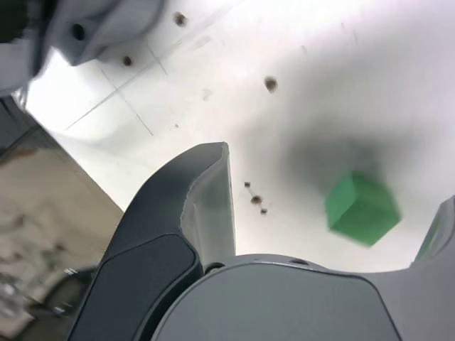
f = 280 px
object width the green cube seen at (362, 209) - 58 mm
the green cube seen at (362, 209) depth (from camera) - 215 mm
